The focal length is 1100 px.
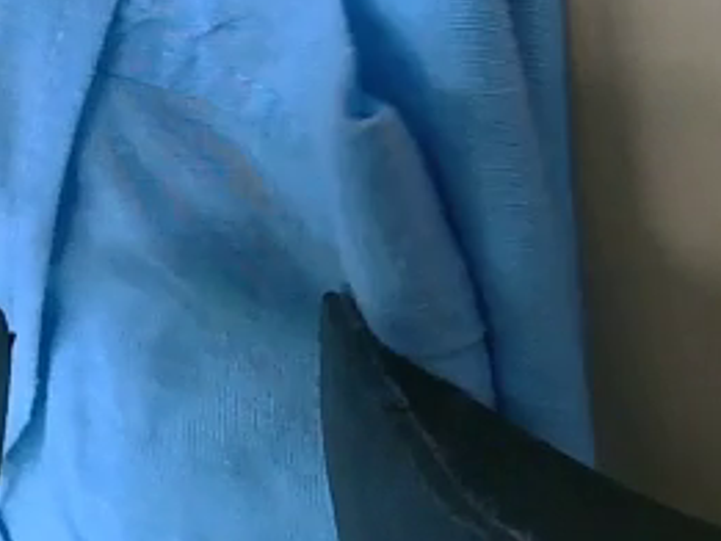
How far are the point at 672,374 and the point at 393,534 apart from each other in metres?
0.035

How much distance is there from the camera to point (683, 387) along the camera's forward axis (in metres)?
0.114

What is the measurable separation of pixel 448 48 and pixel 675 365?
0.039 m

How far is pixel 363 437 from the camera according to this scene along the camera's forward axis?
0.366 ft

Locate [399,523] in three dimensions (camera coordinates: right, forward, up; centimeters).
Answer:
(0.3, 9.4, -2.1)

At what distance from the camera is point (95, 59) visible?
0.480 feet

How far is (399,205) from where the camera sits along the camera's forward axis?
118mm

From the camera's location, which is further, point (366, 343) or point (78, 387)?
point (78, 387)

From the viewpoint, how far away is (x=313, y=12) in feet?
0.406

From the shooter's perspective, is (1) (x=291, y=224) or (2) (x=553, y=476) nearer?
(2) (x=553, y=476)

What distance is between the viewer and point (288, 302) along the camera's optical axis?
0.470 ft

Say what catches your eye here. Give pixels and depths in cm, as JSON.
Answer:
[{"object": "shirt", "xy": [225, 95], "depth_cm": 13.9}]

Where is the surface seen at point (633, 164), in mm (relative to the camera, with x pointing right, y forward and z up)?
(26, 108, 10)

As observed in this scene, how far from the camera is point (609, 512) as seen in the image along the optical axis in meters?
0.081

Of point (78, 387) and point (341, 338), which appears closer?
point (341, 338)

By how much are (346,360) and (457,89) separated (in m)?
0.032

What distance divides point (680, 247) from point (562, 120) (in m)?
0.017

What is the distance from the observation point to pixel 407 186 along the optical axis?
11.8 cm
